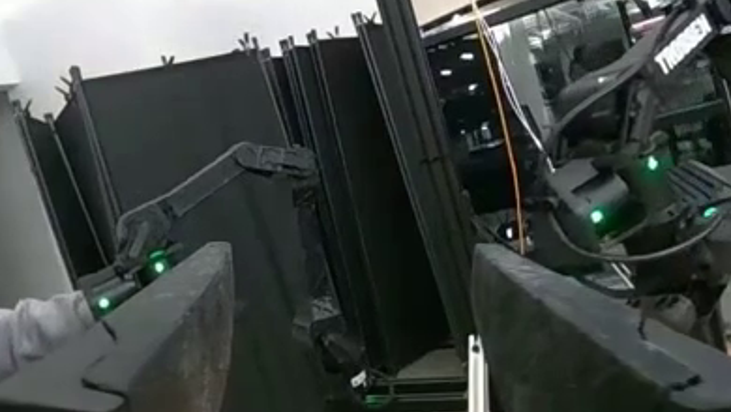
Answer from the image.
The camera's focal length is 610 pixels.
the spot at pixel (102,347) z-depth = 0.067 meters
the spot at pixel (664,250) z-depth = 0.544 meters
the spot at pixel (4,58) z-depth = 3.422 meters
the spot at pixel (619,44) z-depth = 3.459 meters
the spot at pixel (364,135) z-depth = 3.077 meters
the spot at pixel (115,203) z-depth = 2.318 meters
